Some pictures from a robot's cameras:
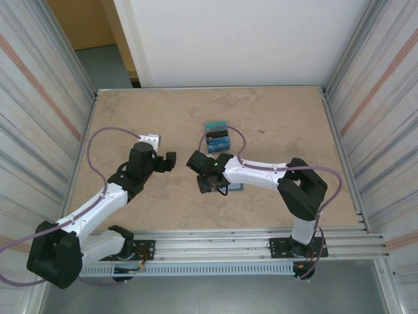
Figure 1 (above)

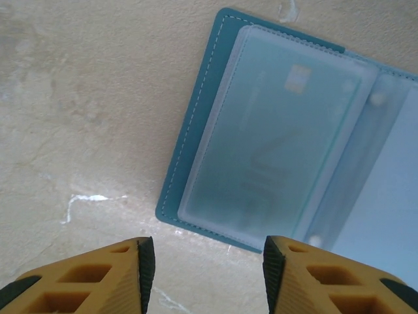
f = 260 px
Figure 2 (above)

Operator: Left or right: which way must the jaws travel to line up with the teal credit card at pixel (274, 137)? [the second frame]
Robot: Right.
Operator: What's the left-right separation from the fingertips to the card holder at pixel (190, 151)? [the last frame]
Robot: Left: 0.9 centimeters.
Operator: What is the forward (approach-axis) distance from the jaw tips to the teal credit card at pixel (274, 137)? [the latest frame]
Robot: 4.1 centimeters.
